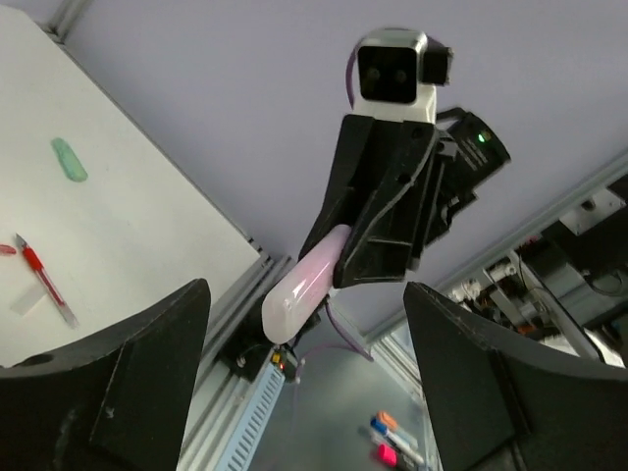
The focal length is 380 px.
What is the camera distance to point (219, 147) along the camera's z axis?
0.89m

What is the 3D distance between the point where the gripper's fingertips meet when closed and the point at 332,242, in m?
0.05

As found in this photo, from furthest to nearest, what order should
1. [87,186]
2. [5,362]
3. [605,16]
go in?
1. [605,16]
2. [87,186]
3. [5,362]

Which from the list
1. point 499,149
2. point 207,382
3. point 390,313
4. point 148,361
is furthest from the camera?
point 390,313

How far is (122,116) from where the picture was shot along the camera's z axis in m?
0.79

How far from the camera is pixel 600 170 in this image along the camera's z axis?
0.74m

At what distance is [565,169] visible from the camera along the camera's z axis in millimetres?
754

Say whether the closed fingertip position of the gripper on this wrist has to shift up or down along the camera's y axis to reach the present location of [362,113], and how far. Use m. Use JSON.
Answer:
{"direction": "up", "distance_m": 0.108}

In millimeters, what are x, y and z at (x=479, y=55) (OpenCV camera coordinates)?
(312, -350, 721)

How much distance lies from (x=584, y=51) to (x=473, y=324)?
2.700 ft

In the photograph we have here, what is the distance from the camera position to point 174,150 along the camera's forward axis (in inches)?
35.89

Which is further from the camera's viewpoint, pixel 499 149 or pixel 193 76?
pixel 193 76

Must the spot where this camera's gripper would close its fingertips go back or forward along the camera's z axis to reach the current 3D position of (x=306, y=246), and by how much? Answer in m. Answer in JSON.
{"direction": "forward", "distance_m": 0.046}

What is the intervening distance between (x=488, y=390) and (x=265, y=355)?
1.913 ft

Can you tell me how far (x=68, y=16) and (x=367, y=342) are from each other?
40.22 inches

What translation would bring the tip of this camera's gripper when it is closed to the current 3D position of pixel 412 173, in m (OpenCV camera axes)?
(0.059, -0.058, 0.074)

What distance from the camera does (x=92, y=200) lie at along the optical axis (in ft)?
1.90

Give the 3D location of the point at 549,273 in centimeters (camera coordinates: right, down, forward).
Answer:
(54.3, 7.9, 88.1)

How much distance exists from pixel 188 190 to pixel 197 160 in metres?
0.14

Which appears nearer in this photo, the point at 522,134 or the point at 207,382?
the point at 207,382

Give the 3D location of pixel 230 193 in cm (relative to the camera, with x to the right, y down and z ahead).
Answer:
(-20.5, -10.9, 92.0)

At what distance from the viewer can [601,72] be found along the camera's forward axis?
691 millimetres

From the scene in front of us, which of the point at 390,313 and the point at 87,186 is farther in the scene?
the point at 390,313

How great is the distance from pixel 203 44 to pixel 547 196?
792mm

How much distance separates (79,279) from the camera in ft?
1.57

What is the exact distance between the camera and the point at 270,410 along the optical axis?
571mm

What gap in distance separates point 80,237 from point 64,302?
11.5cm
